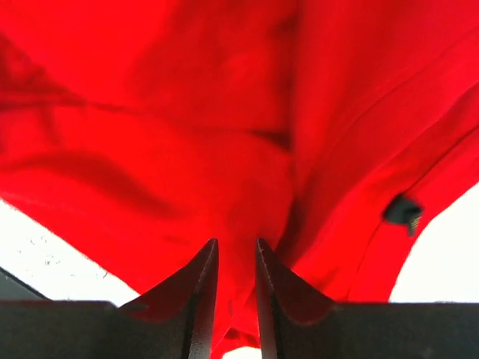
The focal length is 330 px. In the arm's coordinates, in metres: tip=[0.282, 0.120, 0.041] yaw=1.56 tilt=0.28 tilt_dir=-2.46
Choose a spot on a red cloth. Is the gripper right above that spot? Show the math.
Red cloth: pixel (150, 128)
Going straight down, the gripper lands at: (242, 221)
Offset right in the image ≈ -0.042 m
Offset up in the image ≈ 0.044 m
Image right, in the arm's axes = (cos(yaw), sin(yaw)) = (cos(1.56), sin(1.56)) = (0.011, 1.000)
Image up, in the arm's axes = (-sin(yaw), cos(yaw)) = (-1.000, 0.011)
Move = offset right × image right + offset up × image up = -0.042 × (0.011, 1.000) + 0.044 × (-1.000, 0.011) = (-0.044, -0.042) m
New position = tip + move = (0.282, 0.120) + (-0.044, -0.042) = (0.238, 0.078) m
Length of the move = √((-0.044)² + (-0.042)²) = 0.061 m
Lined up (within 0.02 m)? 0.061 ≥ 0.02, so no
